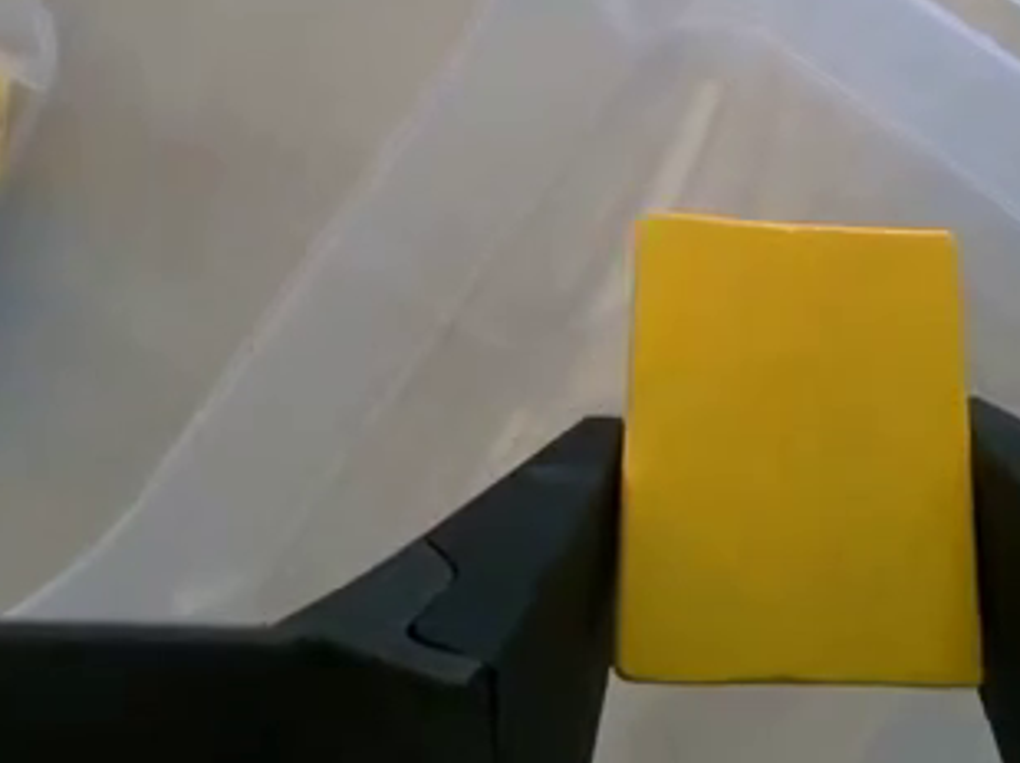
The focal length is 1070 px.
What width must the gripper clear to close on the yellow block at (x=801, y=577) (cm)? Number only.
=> 2.9
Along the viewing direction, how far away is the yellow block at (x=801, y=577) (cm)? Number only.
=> 8.7
